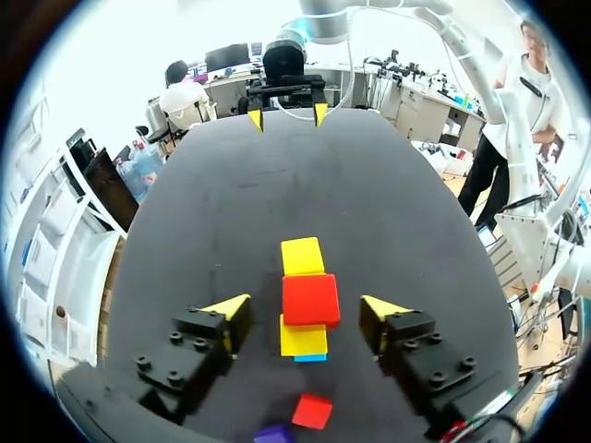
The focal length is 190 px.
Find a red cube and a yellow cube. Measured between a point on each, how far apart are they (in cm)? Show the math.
Red cube: at (310, 295), depth ≈ 10.5 cm
Yellow cube: at (300, 254), depth ≈ 15.4 cm
Difference across the image ≈ 1.8 cm
Depth difference = 15.4 - 10.5 = 4.9 cm
Distance = √(difference across the image² + depth difference²) = √(1.8² + 4.9²) = 5.2 cm
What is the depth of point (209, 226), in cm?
28.1
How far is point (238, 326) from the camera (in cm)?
8.5
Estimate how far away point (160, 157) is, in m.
1.481
